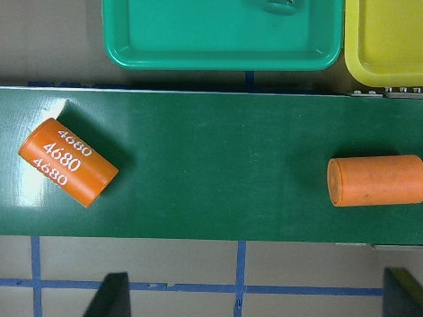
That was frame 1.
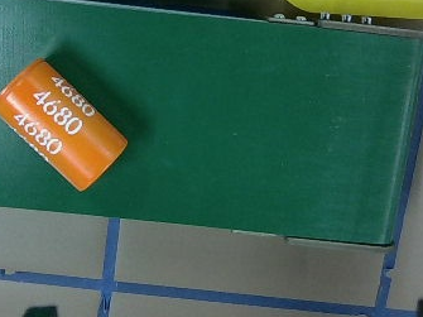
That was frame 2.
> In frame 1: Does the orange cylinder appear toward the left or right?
Left.
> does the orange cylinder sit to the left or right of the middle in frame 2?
Left.
